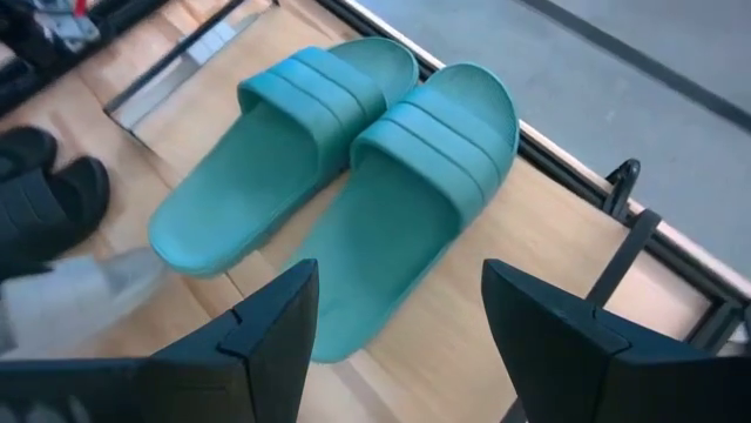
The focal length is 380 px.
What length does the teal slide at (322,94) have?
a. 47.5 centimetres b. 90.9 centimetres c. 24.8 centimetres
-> c
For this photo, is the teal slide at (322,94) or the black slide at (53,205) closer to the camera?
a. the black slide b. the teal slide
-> b
